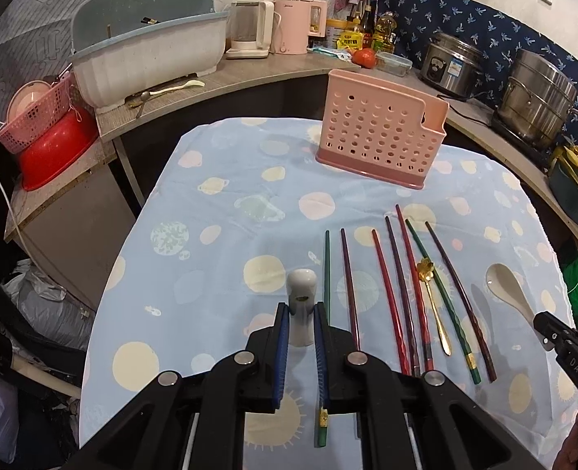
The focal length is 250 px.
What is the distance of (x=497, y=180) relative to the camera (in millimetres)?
403

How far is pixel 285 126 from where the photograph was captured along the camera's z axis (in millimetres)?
446

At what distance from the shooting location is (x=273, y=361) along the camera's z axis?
0.073 meters

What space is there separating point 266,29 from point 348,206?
0.680m

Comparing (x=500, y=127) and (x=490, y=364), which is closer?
(x=490, y=364)

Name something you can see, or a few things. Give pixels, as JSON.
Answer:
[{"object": "white spoon", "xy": [301, 302]}]

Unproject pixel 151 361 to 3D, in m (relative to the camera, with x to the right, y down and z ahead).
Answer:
(-0.138, 0.123, 0.200)

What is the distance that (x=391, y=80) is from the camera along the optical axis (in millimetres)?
742

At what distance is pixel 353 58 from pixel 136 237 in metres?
0.968

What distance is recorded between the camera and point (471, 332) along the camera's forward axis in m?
0.227

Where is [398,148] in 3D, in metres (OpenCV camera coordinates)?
(0.161, -0.130, 0.335)

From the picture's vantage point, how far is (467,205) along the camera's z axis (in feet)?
1.158

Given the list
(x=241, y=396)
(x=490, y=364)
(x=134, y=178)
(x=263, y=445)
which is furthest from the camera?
(x=134, y=178)

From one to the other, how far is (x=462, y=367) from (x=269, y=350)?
257mm

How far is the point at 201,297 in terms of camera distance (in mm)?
249

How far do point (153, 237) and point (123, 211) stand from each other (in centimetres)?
37.1

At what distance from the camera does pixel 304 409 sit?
185mm

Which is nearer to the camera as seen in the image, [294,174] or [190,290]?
[190,290]
